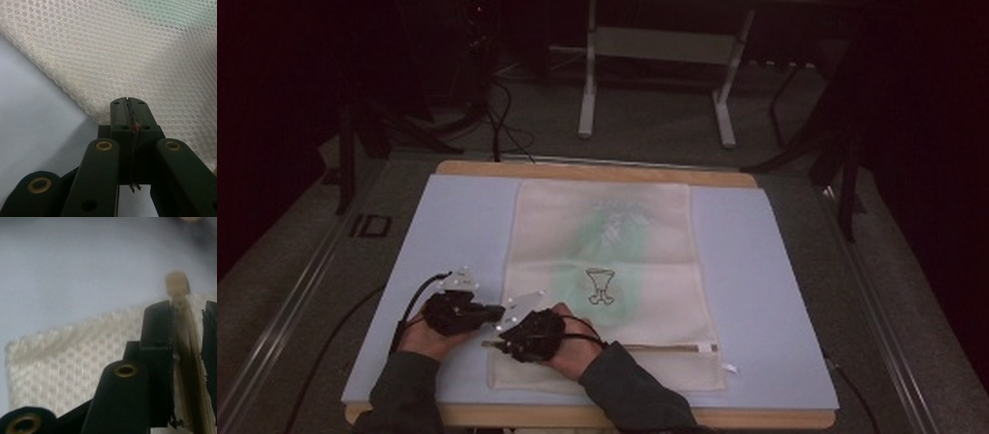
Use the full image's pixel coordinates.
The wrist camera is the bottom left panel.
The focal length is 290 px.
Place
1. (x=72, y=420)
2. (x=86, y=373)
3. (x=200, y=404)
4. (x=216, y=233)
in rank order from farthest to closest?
1. (x=216, y=233)
2. (x=86, y=373)
3. (x=200, y=404)
4. (x=72, y=420)

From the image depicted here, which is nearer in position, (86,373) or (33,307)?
(86,373)

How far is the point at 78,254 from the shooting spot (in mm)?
156

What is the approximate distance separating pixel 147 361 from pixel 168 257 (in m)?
0.090

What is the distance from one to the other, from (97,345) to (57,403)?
1.10 inches

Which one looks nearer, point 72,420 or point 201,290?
point 72,420

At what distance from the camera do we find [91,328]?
0.132m

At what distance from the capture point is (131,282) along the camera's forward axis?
0.471 ft

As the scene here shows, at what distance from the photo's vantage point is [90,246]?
0.157m

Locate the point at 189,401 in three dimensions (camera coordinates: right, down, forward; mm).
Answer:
(27, 25, 92)

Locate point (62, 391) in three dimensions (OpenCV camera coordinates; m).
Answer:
(-0.018, 0.027, 0.124)

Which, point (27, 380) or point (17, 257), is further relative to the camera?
point (17, 257)

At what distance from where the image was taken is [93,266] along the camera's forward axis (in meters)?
0.151

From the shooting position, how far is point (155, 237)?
6.00 inches

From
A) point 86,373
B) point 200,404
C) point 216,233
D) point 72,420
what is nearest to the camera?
point 72,420

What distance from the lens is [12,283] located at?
155 mm

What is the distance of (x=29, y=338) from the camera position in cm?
13.5

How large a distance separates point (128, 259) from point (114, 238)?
1.7cm

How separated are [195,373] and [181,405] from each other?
0.037 ft

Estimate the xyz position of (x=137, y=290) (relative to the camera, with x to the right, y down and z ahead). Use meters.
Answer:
(0.014, -0.017, 0.141)

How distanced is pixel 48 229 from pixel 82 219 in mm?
20

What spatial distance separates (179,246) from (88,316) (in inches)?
2.37

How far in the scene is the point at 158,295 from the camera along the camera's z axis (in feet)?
0.453
